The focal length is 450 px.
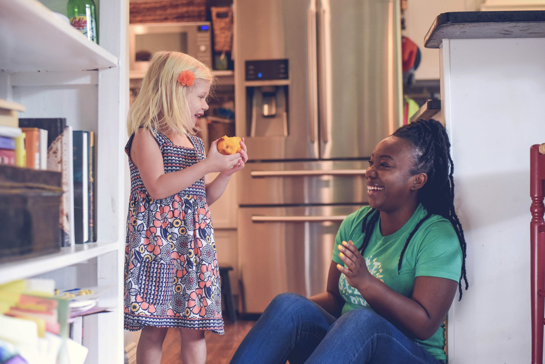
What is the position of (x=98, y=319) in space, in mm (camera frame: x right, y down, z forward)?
(-358, 283, 924)

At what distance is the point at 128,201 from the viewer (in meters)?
1.87

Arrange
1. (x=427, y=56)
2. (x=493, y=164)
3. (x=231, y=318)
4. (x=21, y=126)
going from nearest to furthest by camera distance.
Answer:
(x=21, y=126), (x=493, y=164), (x=231, y=318), (x=427, y=56)

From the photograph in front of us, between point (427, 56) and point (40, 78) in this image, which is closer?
point (40, 78)

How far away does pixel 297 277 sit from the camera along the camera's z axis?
258 cm

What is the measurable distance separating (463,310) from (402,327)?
231mm

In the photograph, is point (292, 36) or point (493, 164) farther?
point (292, 36)

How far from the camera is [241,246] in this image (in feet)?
8.56

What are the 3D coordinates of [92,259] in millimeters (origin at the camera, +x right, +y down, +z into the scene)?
(-384, 164, 957)

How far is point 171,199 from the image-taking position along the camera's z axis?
1.26 metres

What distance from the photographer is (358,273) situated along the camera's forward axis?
40.8 inches

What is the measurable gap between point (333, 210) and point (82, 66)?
185cm

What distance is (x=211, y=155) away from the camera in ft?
4.02

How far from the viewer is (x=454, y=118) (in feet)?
3.93

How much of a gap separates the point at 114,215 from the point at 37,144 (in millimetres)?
237

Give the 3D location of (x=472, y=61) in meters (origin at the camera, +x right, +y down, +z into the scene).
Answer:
(0.53, -0.32, 1.20)

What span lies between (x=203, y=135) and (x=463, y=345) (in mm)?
2155

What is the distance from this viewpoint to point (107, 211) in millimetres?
900

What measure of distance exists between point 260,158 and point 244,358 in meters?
1.63

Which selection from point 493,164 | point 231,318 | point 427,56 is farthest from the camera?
point 427,56

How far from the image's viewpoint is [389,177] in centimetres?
121

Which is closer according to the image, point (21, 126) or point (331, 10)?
point (21, 126)

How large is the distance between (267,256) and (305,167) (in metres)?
0.56
